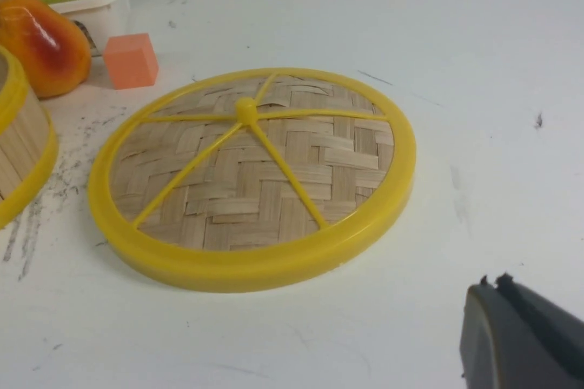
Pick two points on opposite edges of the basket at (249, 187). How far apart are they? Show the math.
Actual size ≈ 21.1 cm
Edge pixels: (91, 210), (414, 150)
Size in the image = √((414 − 91)² + (210 − 150)²) = 329 px
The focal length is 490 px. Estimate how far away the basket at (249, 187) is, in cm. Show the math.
Distance = focal length × actual size / size in the image = 490 × 21.1 / 329 = 31.4 cm
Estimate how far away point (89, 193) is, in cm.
32.9
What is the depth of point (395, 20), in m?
0.503
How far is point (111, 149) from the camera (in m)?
0.357
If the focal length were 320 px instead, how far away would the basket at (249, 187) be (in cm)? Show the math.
Distance = focal length × actual size / size in the image = 320 × 21.1 / 329 = 20.5 cm
